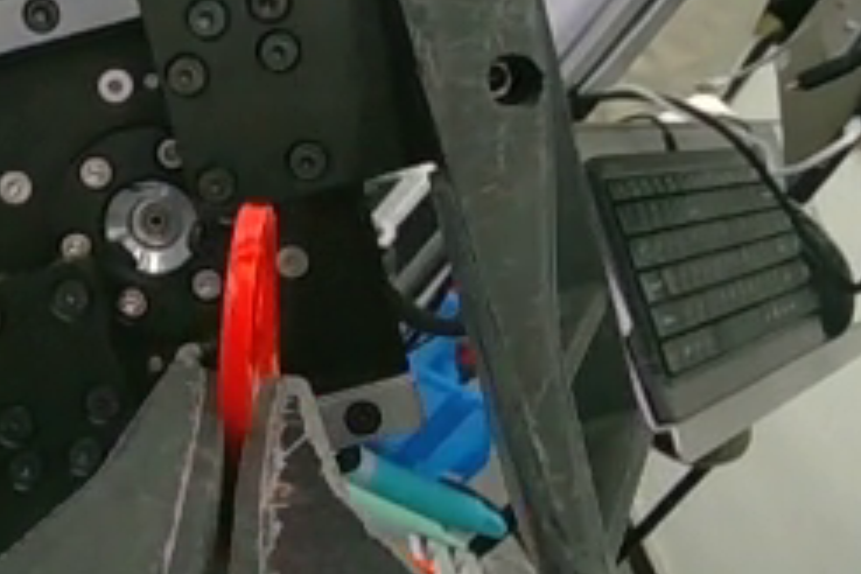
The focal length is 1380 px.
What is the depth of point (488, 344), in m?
0.17
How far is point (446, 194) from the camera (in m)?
0.19
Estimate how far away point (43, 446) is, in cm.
22.3
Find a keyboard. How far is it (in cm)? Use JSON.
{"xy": [719, 292], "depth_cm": 80.6}
